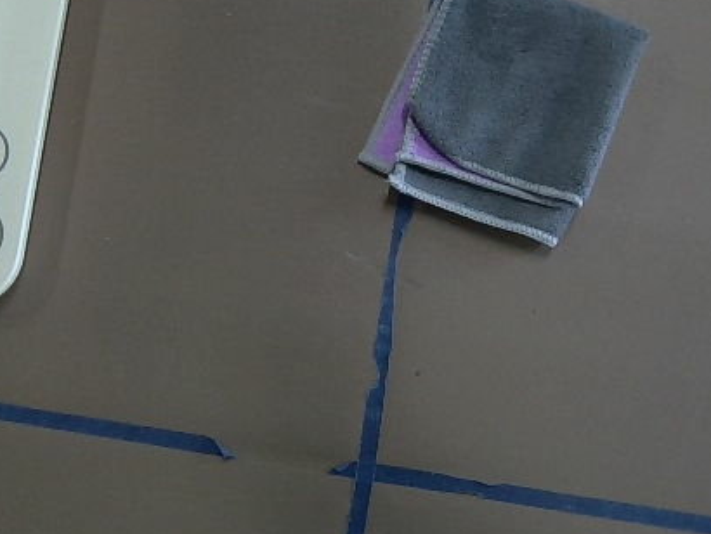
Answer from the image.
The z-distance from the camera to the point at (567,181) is 43.9 centimetres.
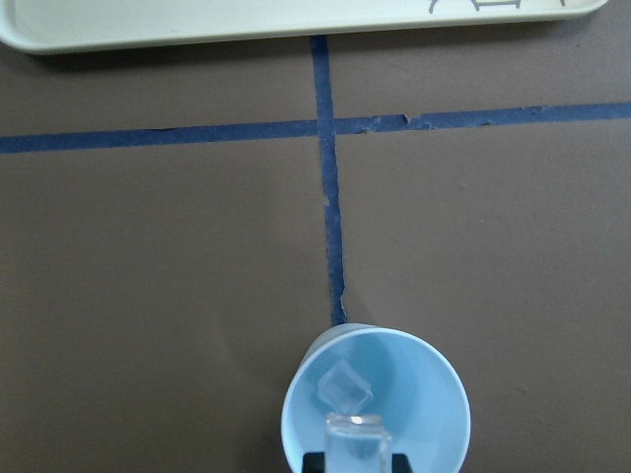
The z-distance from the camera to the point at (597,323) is 27.3 centimetres.
